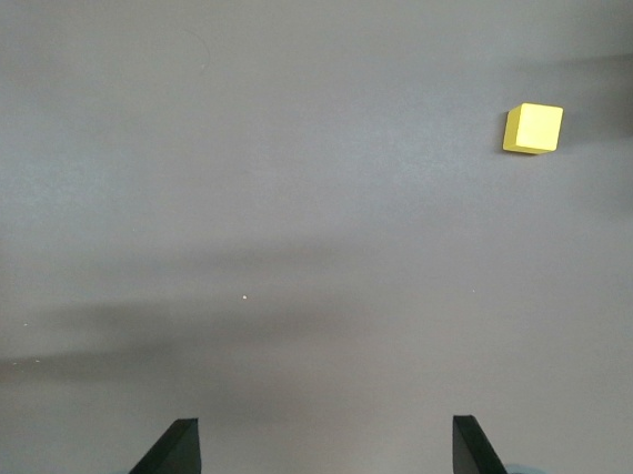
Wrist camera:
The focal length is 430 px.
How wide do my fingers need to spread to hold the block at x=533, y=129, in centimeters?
6.4
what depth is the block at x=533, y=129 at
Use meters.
0.504
